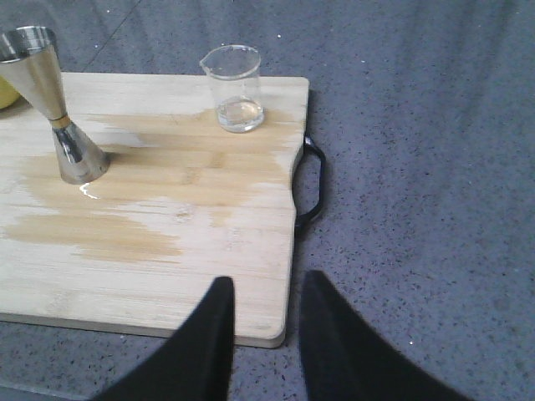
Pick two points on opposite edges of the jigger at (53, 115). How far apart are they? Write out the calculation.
Physical size ≈ 12.1 cm
Edges: (16, 28), (83, 183)
Size in the image = √((83 - 16)² + (183 - 28)²) = 169 px
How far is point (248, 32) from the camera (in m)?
0.533
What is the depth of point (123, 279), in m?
0.279
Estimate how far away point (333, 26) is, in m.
0.530
